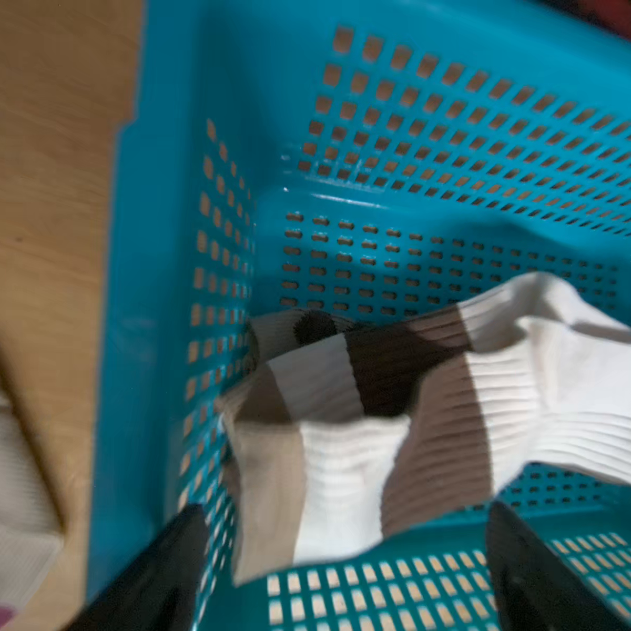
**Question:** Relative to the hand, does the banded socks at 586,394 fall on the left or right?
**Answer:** right

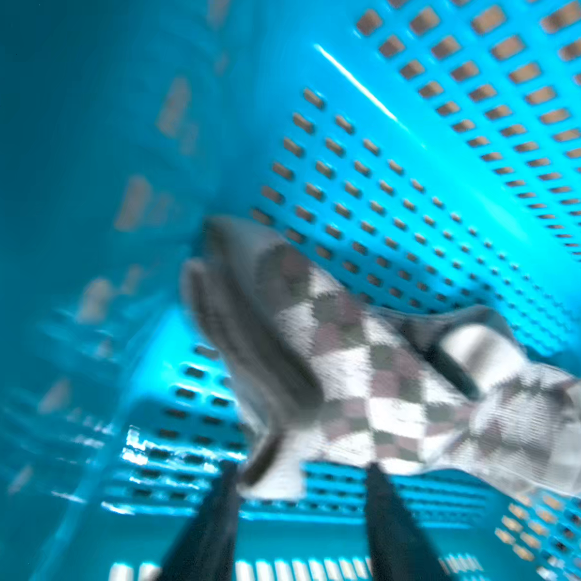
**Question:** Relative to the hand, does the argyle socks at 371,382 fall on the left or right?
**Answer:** right

